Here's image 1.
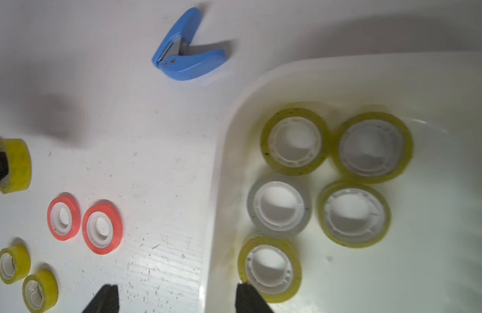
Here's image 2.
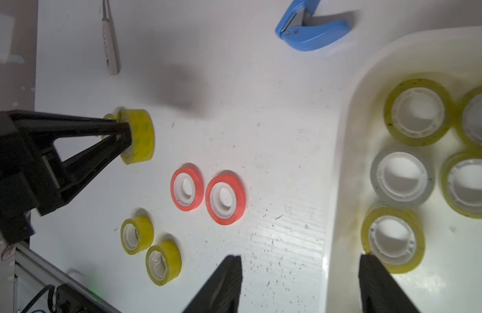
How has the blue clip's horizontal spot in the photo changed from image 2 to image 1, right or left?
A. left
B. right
A
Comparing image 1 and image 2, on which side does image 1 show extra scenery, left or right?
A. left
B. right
B
